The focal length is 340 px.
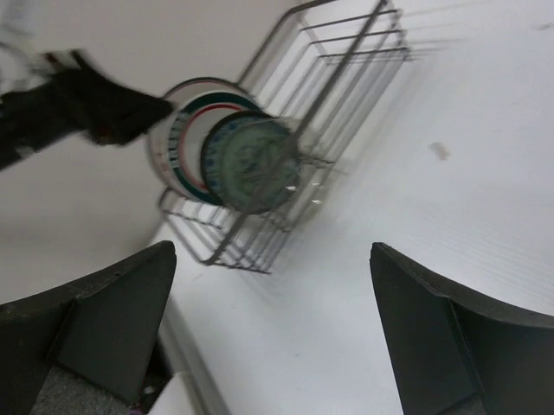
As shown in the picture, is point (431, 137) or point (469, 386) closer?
point (469, 386)

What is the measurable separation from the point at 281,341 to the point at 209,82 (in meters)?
0.388

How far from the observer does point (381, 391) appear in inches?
11.60

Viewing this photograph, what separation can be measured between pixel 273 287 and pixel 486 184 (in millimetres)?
273

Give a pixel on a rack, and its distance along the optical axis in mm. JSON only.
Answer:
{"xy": [273, 251], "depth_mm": 482}

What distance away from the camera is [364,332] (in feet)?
1.086

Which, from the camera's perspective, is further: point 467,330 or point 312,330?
point 312,330

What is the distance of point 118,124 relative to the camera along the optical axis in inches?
14.28

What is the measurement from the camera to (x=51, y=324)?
0.231 feet

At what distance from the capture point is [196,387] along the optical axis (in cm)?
45.7

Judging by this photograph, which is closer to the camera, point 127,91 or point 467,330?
point 467,330

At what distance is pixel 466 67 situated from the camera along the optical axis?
0.403 m

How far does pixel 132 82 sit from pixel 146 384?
1.862ft

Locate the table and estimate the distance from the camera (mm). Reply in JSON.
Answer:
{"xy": [441, 151], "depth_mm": 371}

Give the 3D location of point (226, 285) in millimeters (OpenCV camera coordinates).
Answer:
(-89, 123, 518)

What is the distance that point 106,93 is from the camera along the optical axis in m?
0.348

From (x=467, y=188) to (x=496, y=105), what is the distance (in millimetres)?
100

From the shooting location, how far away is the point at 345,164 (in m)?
0.465

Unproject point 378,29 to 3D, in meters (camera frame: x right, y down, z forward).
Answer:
(0.159, -0.296, 0.568)
